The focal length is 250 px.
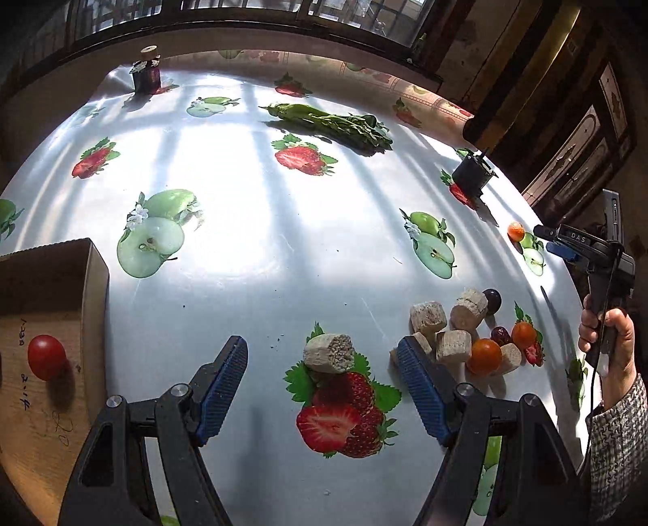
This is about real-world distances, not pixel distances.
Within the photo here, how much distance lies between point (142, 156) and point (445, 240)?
1.176ft

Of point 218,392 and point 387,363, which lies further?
point 387,363

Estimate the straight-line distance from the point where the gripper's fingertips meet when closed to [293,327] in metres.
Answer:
0.035

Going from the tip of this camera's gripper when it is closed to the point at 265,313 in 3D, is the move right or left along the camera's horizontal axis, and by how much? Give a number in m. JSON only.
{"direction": "left", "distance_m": 0.038}

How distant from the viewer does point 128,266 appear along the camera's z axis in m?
0.143

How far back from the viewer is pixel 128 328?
123 mm

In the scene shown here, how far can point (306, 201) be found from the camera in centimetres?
22.4

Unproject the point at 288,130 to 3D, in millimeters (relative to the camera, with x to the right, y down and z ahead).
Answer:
(-46, -190, 291)

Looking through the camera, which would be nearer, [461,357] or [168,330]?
[168,330]

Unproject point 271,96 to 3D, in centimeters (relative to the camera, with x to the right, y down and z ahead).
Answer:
(-9.0, -30.8, 34.9)

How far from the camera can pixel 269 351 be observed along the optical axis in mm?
147

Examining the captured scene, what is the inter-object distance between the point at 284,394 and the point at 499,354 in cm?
17.3

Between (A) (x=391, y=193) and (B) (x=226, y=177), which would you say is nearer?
(B) (x=226, y=177)

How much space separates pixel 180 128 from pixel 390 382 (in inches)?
14.12

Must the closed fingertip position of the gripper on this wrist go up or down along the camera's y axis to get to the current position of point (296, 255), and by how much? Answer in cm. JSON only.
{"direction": "up", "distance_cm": 4.8}

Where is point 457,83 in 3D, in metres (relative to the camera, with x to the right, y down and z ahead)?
(0.730, -1.030, 0.912)

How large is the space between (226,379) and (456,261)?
0.826 feet

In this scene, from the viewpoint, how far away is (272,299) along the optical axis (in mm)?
165

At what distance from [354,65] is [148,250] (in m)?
0.522

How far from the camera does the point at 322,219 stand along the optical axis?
0.217 metres

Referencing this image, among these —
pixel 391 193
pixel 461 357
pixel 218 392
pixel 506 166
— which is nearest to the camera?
pixel 218 392

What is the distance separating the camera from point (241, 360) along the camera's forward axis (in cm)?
10.5

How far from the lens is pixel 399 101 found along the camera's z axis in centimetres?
46.0

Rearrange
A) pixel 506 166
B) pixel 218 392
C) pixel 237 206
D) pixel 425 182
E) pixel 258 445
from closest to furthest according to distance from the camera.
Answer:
pixel 218 392 → pixel 258 445 → pixel 237 206 → pixel 425 182 → pixel 506 166

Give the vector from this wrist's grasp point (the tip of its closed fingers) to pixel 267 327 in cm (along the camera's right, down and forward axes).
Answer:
(-3.6, 0.0, 2.4)

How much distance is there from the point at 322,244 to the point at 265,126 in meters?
0.202

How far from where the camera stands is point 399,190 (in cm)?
28.4
